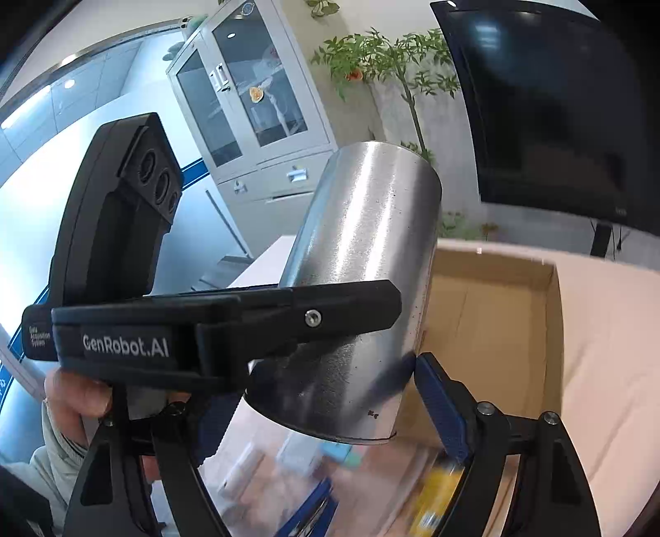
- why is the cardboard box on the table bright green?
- it isn't green, the cardboard box is brown.
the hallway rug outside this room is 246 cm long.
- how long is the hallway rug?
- the hallway rug is 246 cm long.
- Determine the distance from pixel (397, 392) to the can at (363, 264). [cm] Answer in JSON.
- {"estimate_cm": 6.0}
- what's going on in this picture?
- a black hand-held gripper is holding a metal cylinder over a table with an open cardboard box, with a cabinet, a plant and a dark screen in the background.
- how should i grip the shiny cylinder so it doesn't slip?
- firmly, around its sides
